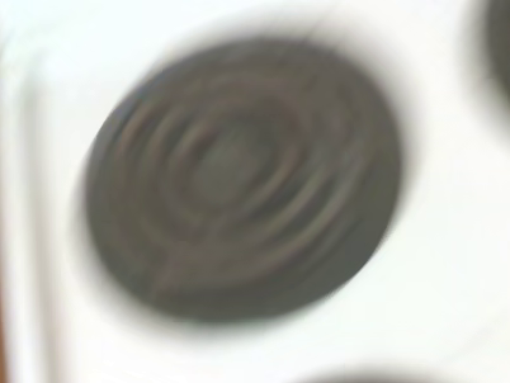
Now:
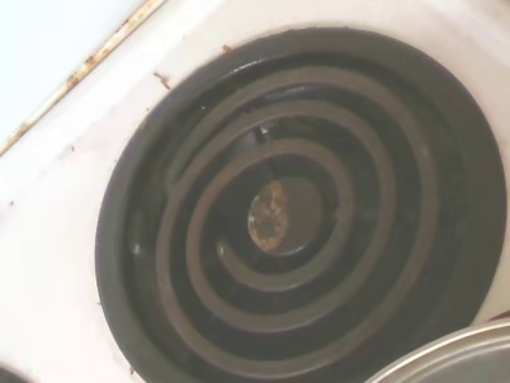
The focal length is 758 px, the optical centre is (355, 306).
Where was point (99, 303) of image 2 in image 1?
[461, 34]
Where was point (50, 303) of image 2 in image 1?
[420, 21]
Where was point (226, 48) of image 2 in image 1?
out of view
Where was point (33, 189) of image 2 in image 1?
out of view
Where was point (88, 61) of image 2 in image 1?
out of view
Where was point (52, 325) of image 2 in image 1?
[418, 36]
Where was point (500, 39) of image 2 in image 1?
out of view
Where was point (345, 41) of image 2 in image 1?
out of view
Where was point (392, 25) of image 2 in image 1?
out of view
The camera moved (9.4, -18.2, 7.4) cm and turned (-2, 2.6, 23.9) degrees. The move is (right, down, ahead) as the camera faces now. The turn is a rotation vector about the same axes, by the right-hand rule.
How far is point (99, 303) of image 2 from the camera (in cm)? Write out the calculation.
In image 1: (461, 34)
Lens distortion: small
Corrected for the turn = (461, 34) rotated by (2, -2.6, -23.9) degrees = (302, -8)
Shift in y = -8 − 303 = -311 px
Pixels from centre = -8 − 306 = -314 px
Depth = (focal length × move down − pixels from centre × move ahead) ÷ shift = (758 × (-18.2) − (-314) × 7.4) ÷ (-311) = (-13795.6 − (-2323.6)) ÷ (-311) = -11472 ÷ (-311) = 36.9 cm
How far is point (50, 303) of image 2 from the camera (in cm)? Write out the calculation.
In image 1: (420, 21)
Lens distortion: small
Corrected for the turn = (420, 21) rotated by (2, -2.6, -23.9) degrees = (259, -4)
Shift in y = -4 − 303 = -307 px
Pixels from centre = -4 − 306 = -310 px
Depth = (focal length × move down − pixels from centre × move ahead) ÷ shift = (758 × (-18.2) − (-310) × 7.4) ÷ (-307) = (-13795.6 − (-2294)) ÷ (-307) = -11501.6 ÷ (-307) = 37.5 cm
